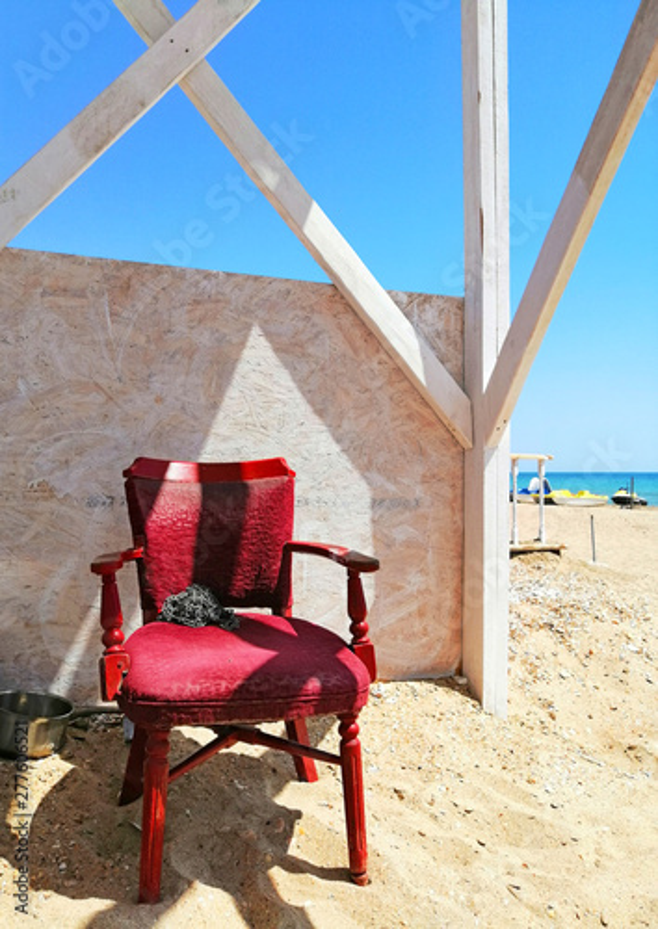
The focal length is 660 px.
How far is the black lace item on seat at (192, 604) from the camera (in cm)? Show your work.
Opposite edges: (161, 607), (239, 622)
Physical span: about 22.9 cm
Span in pixels = sqrt((239 - 161)^2 + (622 - 607)^2) = 79 px
Depth = focal length * physical span / span in pixels = 660 * 22.9 / 79 = 191.3 cm
